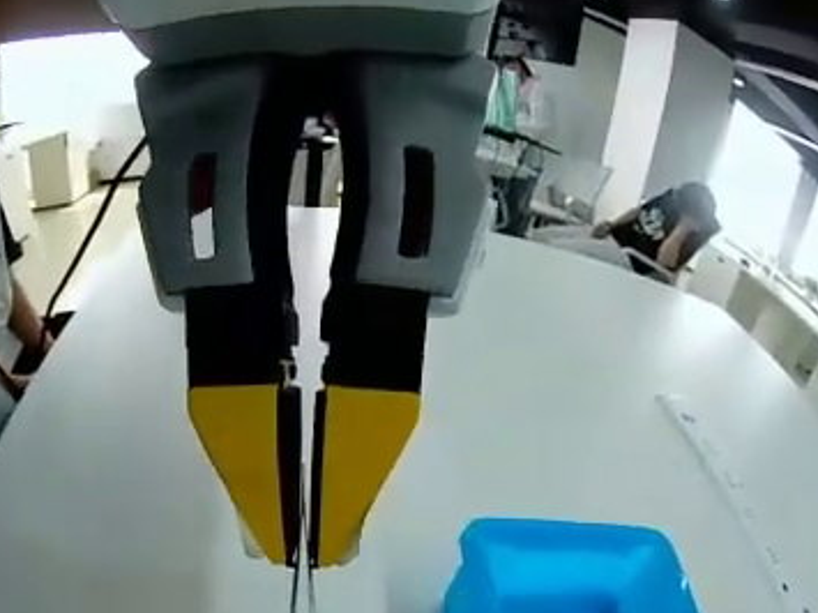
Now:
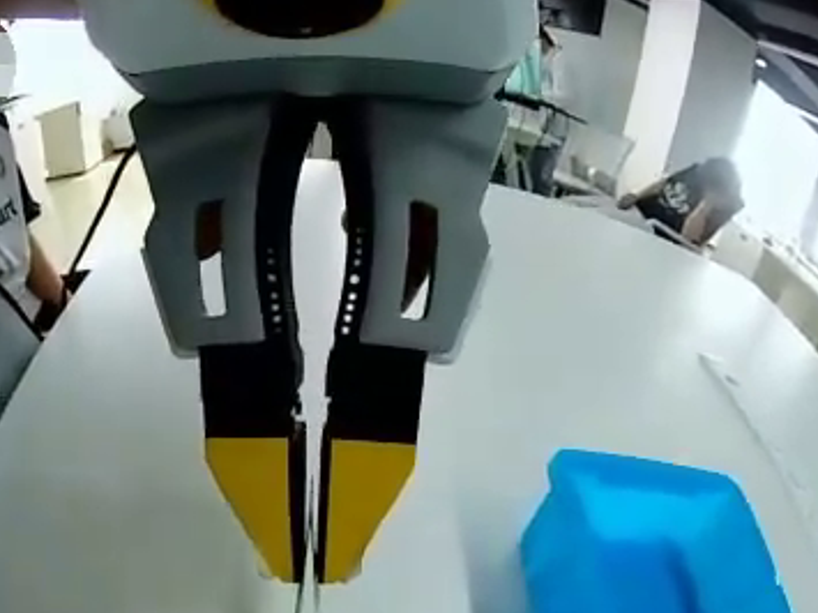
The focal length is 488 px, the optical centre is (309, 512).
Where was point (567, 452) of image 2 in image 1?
[481, 522]
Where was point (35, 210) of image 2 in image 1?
[17, 251]
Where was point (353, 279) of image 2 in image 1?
moved
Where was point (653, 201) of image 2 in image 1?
[628, 228]
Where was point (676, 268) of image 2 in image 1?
[645, 304]
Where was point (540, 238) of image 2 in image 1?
[502, 283]
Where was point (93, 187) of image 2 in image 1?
[78, 221]
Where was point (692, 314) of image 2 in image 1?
[657, 352]
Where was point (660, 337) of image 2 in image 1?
[616, 381]
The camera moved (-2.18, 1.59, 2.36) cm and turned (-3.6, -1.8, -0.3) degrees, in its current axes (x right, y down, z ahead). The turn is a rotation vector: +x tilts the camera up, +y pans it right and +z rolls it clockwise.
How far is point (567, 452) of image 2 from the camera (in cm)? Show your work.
In image 1: (481, 522)
Lens distortion: too large to triangulate
Estimated depth: about 17.0 cm
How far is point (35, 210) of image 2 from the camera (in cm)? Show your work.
In image 1: (17, 251)
Lens distortion: too large to triangulate
Estimated depth: about 67.0 cm
